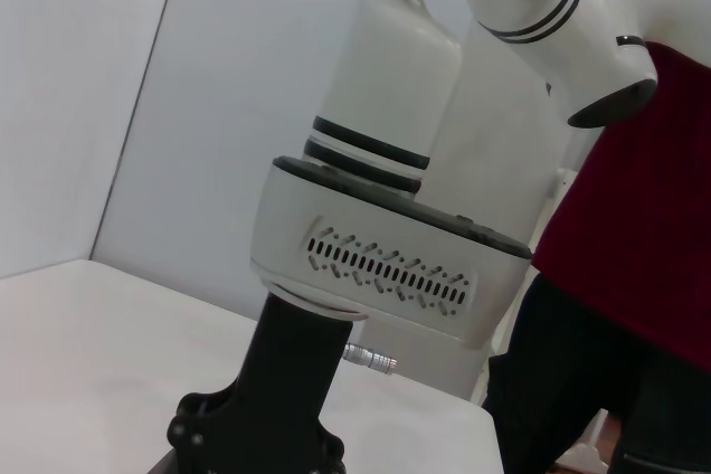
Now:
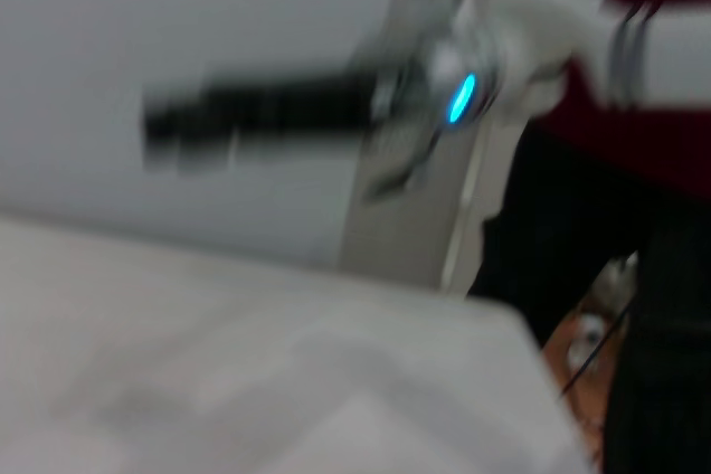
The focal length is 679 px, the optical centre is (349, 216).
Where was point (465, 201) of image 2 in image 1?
[497, 341]
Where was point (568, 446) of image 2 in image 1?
out of view
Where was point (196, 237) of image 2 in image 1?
[251, 303]
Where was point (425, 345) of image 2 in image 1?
[410, 412]
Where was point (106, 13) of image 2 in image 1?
[224, 131]
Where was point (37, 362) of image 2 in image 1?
[127, 355]
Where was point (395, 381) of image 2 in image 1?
[378, 427]
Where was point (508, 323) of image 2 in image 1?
[485, 416]
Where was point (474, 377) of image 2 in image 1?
[442, 440]
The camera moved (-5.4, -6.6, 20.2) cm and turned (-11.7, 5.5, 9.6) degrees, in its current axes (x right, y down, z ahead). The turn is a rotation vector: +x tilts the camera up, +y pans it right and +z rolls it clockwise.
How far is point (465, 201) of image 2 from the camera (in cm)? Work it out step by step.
Match in image 1: (497, 341)
Lens distortion: small
Without the rotation = (497, 341) rotated by (11.7, -5.5, -9.6) degrees = (435, 180)
Parallax in x = 435 - 465 = -30 px
Pixels from centre = 435 - 349 = 86 px
Depth = (focal length * move right - pixels from centre * move ahead) / parallax = (679 * (-5.4) - 86 * 20.2) / (-30) = (-3666.6 - 1737.2) / (-30) = -5403.8 / (-30) = 180.1 cm
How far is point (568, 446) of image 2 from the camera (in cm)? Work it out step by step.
Match in image 1: out of view, so can't triangulate
Estimated depth: about 52.4 cm
